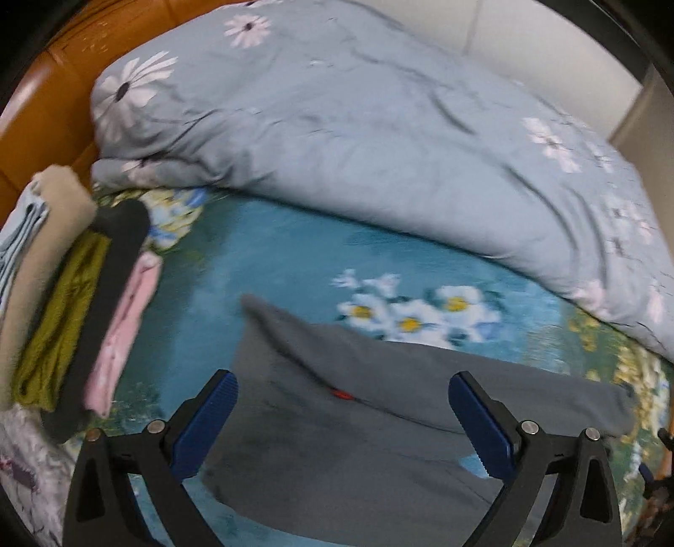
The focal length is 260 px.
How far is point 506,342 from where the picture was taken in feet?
1.014

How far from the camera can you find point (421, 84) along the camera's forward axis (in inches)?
18.68

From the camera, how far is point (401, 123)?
405 mm

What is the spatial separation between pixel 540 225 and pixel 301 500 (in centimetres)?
53.9

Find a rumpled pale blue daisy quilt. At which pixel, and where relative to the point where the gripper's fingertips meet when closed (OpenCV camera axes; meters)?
(358,126), offset (0.033, -0.332, 0.260)

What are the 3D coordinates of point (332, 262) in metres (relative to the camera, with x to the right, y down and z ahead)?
(-0.009, -0.042, 0.350)

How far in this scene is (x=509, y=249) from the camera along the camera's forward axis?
31.7 centimetres

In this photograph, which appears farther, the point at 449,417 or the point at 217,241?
the point at 217,241

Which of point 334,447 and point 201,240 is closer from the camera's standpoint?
point 334,447

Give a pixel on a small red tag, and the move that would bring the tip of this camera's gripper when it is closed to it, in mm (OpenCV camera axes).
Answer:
(342, 395), offset (3, 81, 152)

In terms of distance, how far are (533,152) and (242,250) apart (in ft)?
2.175

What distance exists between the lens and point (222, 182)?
0.375 metres

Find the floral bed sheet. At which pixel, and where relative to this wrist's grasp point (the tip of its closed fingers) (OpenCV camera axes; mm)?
[274,261], offset (-90, -80, 221)

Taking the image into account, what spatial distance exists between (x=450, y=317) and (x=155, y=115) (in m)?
0.590

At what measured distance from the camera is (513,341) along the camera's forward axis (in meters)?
0.309

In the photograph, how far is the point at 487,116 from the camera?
17.62 inches

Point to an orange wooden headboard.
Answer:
(42, 96)

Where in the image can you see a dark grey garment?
(337, 454)

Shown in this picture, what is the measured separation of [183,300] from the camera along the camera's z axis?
12.98 inches

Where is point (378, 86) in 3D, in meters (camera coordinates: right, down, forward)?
(0.089, -0.478, 0.451)

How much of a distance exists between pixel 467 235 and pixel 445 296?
92mm
